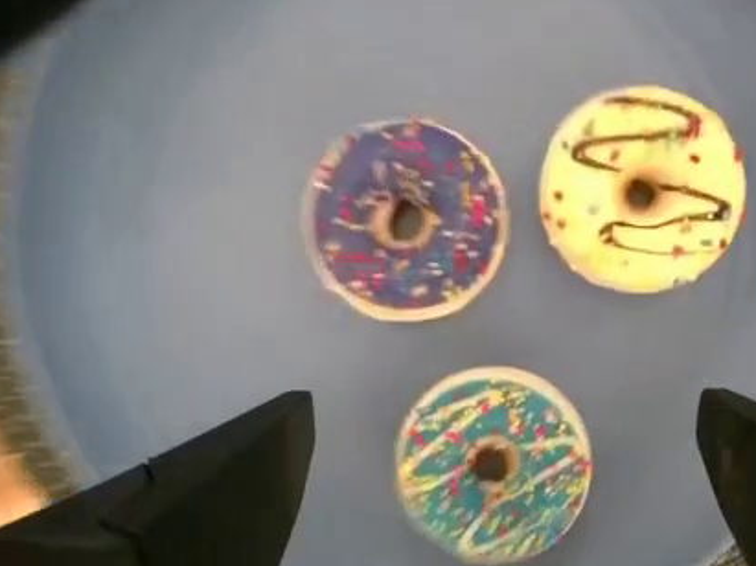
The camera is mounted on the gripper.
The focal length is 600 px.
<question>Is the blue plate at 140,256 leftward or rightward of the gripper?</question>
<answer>Left</answer>
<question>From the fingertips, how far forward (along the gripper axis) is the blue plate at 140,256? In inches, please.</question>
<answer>2 in</answer>
